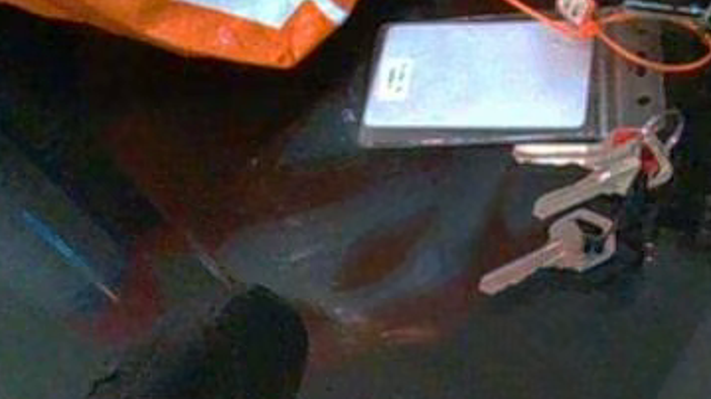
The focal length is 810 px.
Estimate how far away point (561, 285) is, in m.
0.25
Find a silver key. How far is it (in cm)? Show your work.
Pixel: (579, 245)
Edges: (480, 290), (613, 224)
Apparent size = sqrt((613 - 480)^2 + (290 - 224)^2) = 148 px
Real size ≈ 4.6 cm
Distance from the camera = focal length * real size / apparent size = 810 * 4.6 / 148 = 25.2 cm
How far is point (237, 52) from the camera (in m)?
0.29
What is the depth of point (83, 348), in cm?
27.1
